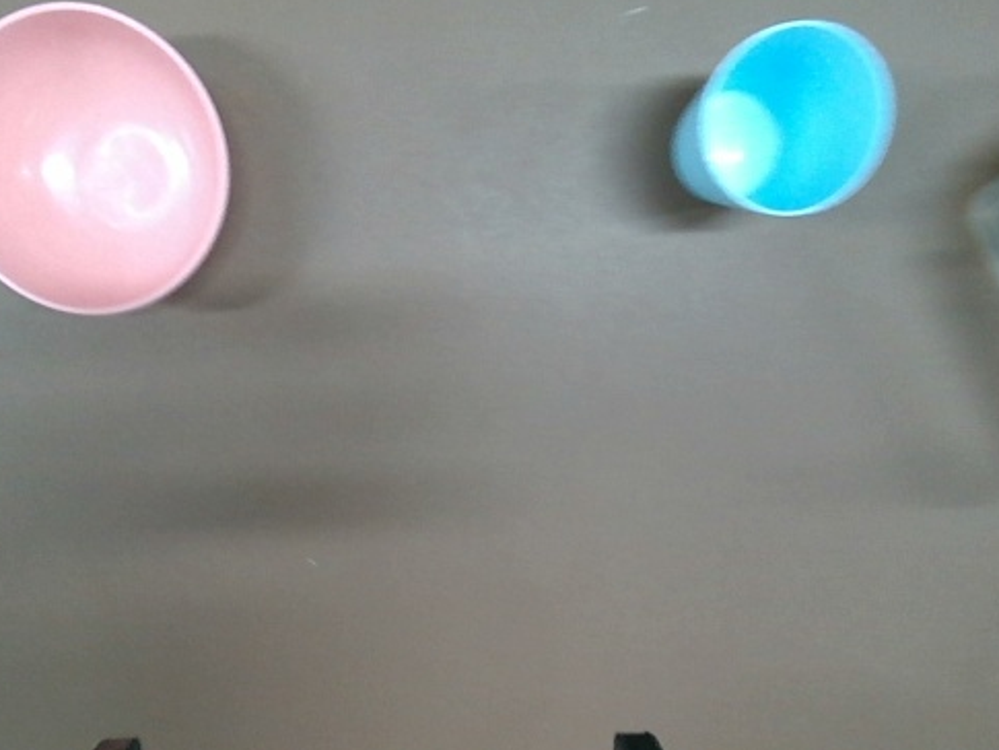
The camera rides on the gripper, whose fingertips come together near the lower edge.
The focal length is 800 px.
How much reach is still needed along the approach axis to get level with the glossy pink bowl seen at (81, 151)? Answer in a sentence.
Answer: In the gripper's forward direction, the gap from the tips to the glossy pink bowl measures 25.7 cm.
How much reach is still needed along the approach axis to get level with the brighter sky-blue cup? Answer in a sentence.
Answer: In the gripper's forward direction, the gap from the tips to the brighter sky-blue cup measures 25.1 cm.
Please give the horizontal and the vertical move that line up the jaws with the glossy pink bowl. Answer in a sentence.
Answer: The end effector points straight at the glossy pink bowl after shifting 16.4 cm to the left and 18.3 cm up.
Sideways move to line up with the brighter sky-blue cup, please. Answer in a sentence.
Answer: The side offset from the fingertips to the brighter sky-blue cup works out to 18.7 cm to the right.
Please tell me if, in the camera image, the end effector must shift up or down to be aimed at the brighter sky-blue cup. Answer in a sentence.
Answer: In the wrist camera image, pointing straight at the brighter sky-blue cup requires the gripper to move up.
